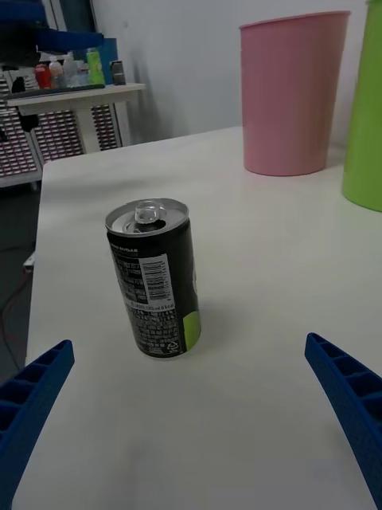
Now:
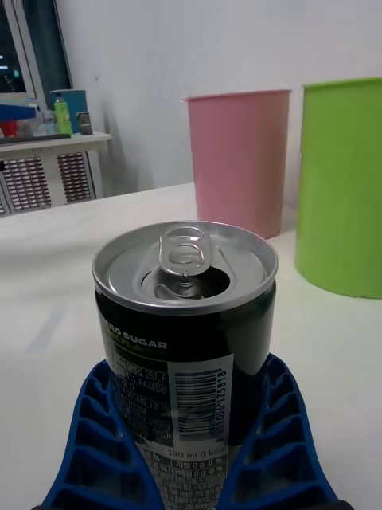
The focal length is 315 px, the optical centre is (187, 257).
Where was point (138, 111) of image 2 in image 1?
[172, 57]
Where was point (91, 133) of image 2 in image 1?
[124, 83]
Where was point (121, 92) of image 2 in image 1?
[153, 38]
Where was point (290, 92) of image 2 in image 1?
[348, 13]
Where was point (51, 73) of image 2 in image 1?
[76, 21]
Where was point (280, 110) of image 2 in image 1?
[337, 34]
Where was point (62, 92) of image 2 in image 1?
[94, 41]
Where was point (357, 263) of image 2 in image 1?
out of view
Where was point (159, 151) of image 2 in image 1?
[194, 99]
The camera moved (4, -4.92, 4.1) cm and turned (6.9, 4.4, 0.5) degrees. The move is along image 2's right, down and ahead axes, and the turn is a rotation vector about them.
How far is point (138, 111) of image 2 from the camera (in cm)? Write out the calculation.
Match in image 1: (172, 57)
Lens distortion: small
Without the rotation = (172, 57) rotated by (-6.9, -4.4, -0.5) degrees = (148, 106)
Parallax in x = 148 - 138 = 10 px
Pixels from centre = 148 - 187 = -39 px
Depth = (focal length × move right - pixels from centre × move ahead) / parallax = (315 × 4 - (-39) × 4.1) / 10 = (1260 - (-159.9)) / 10 = 1419.9 / 10 = 142.0 cm
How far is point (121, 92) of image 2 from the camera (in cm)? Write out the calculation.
Match in image 1: (153, 38)
Lens distortion: too large to triangulate
Estimated depth ≈ 160.9 cm
